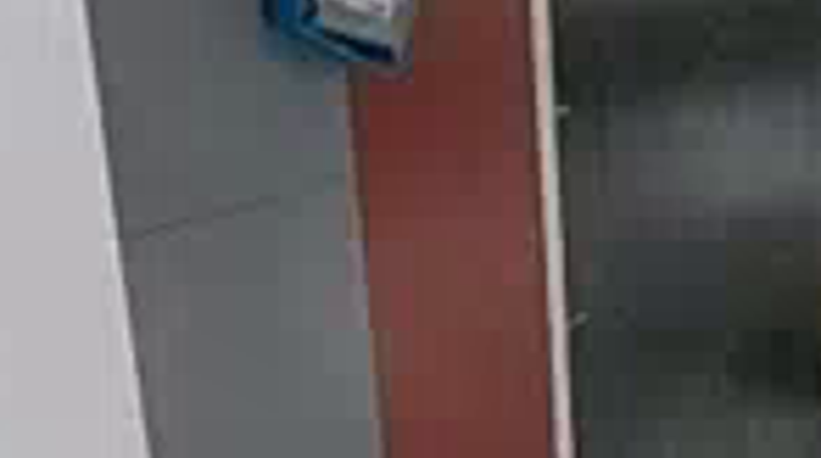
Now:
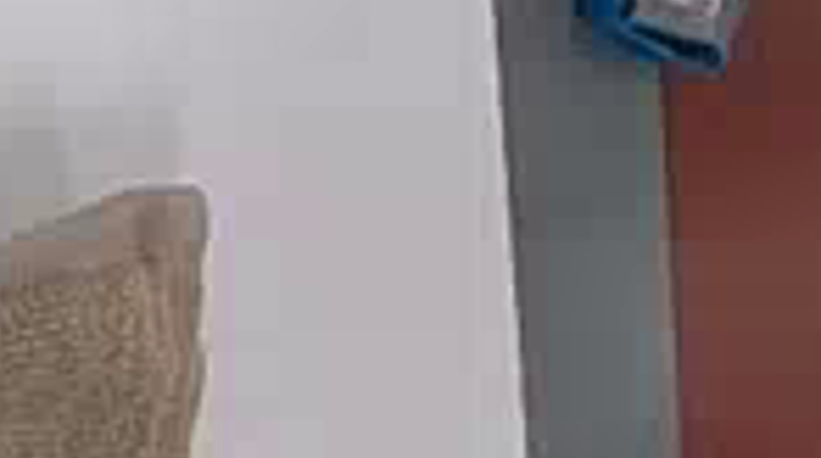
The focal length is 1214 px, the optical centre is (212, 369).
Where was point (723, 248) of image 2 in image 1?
[409, 232]
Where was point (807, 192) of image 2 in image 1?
[482, 180]
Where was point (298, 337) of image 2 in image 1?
out of view
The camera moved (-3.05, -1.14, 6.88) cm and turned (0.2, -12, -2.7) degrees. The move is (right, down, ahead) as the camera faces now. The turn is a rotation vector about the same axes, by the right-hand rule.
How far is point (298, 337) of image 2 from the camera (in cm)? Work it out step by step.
Match in image 1: out of view, so can't triangulate
Estimated depth ≈ 26.5 cm
